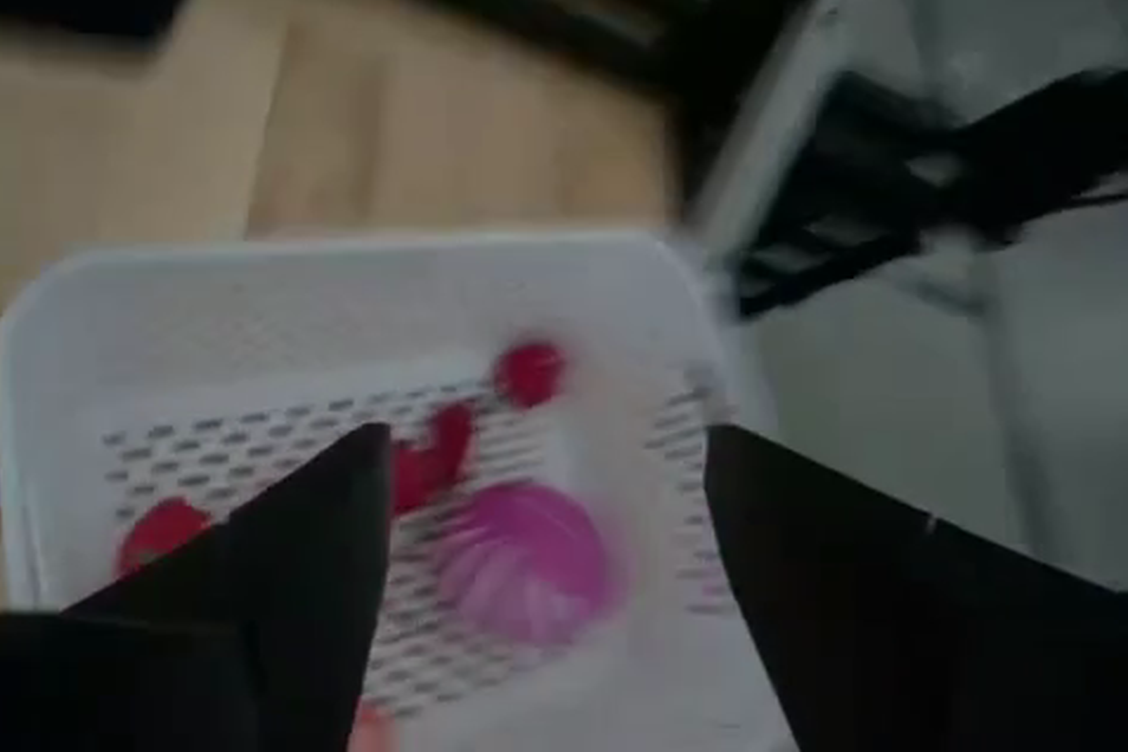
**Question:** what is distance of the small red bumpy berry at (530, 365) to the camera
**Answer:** It's about 26.9 centimetres away.

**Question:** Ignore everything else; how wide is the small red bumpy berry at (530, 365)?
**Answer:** 2.4 centimetres or so.

